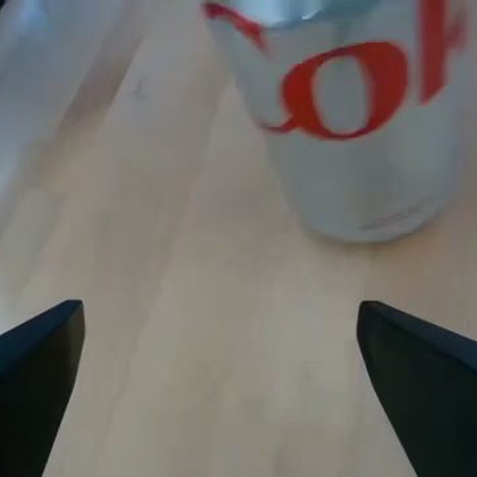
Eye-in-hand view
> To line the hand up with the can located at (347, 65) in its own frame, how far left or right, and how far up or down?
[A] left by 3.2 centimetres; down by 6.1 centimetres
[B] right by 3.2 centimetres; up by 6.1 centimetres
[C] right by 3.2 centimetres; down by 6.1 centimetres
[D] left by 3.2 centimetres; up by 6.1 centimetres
[B] right by 3.2 centimetres; up by 6.1 centimetres
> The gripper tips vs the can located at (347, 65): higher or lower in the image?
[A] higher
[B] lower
[B] lower
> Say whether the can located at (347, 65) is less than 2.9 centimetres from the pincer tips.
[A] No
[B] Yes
[A] No
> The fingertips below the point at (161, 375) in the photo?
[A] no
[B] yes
[A] no
